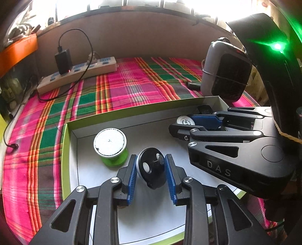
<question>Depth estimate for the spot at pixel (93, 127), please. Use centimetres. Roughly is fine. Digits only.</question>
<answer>14</answer>
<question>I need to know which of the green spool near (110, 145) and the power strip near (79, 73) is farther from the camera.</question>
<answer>power strip</answer>
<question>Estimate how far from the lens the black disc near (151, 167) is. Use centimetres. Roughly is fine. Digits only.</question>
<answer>10</answer>
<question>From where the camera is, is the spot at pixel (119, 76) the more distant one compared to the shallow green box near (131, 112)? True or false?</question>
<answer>True.</answer>
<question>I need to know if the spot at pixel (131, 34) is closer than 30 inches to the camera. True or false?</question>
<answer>True.</answer>
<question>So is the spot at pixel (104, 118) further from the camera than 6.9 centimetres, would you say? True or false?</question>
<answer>True.</answer>
